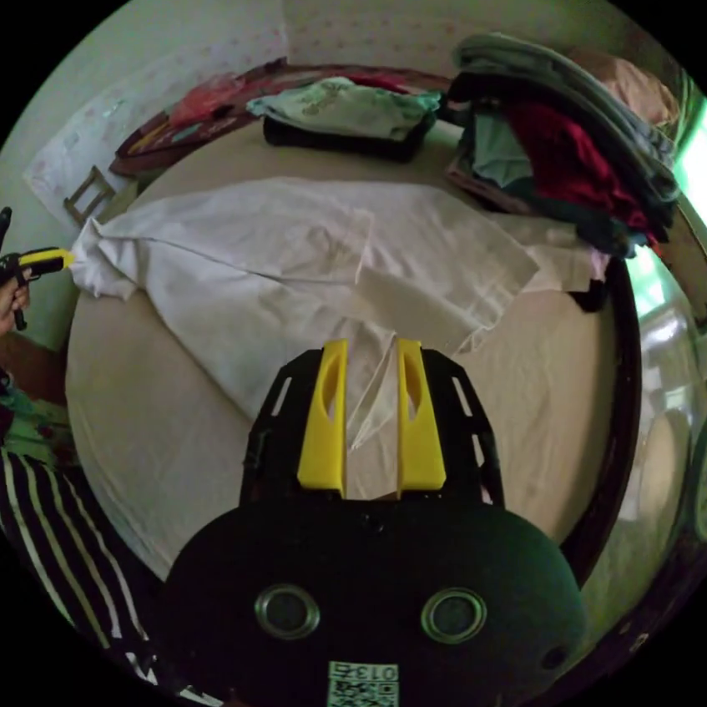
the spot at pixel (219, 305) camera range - 9 inches
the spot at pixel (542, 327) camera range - 8 inches
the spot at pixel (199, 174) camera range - 13 inches
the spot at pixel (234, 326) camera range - 9 inches
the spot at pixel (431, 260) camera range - 9 inches
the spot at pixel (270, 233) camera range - 10 inches
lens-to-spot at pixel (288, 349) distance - 8 inches
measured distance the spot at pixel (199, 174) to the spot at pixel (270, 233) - 12 inches
